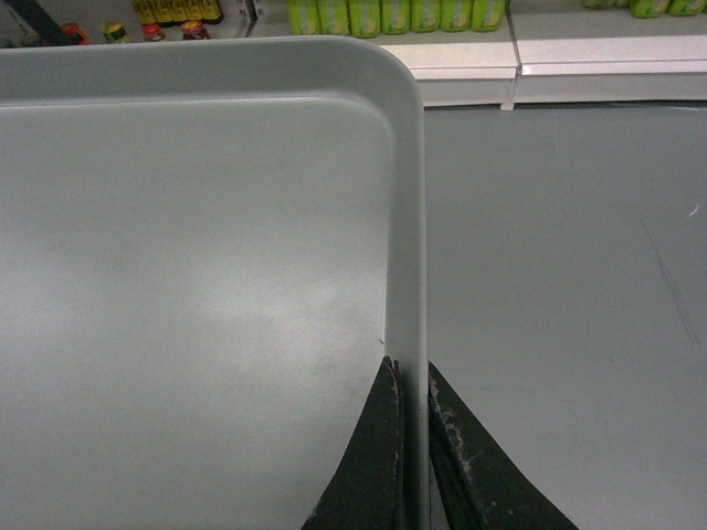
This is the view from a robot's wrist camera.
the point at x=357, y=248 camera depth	12.0 centimetres
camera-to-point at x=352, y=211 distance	12.6 centimetres
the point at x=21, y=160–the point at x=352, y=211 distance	11.4 centimetres
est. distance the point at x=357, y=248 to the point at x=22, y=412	9.2 centimetres
